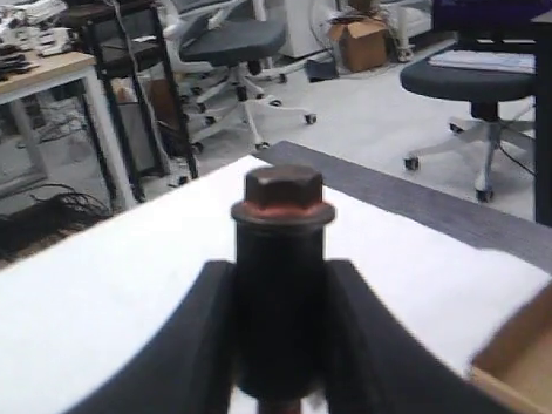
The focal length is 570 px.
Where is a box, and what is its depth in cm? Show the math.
Location: (360, 38)
Edge pixels: (355, 22), (363, 69)
Apparent size = sqrt((363 - 355)^2 + (69 - 22)^2) = 48 px
Physical size ≈ 30.7 cm
Depth = focal length * physical size / apparent size = 570 * 30.7 / 48 = 364.6 cm
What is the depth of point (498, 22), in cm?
208.1
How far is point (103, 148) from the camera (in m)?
2.031
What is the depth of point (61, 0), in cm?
202.5
